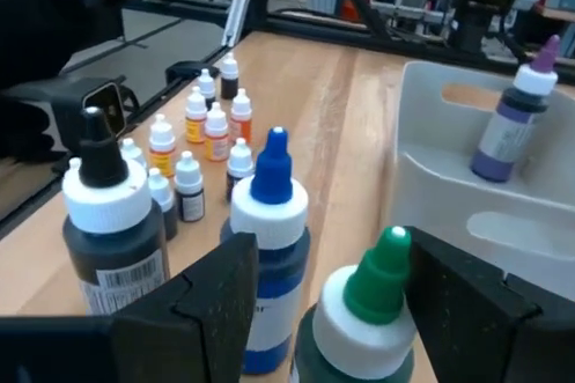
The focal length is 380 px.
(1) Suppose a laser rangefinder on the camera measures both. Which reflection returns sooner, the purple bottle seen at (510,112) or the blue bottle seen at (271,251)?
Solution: the blue bottle
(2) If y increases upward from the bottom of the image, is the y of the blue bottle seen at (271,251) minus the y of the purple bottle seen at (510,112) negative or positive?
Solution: negative
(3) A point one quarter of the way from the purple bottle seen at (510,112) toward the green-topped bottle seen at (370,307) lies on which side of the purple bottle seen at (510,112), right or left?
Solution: left
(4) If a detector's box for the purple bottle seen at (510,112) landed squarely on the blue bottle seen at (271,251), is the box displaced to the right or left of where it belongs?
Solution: left
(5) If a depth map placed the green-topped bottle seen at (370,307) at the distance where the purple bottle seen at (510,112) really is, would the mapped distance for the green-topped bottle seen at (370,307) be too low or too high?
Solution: too high
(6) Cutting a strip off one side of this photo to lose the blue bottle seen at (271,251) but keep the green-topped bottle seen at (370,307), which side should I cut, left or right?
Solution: left
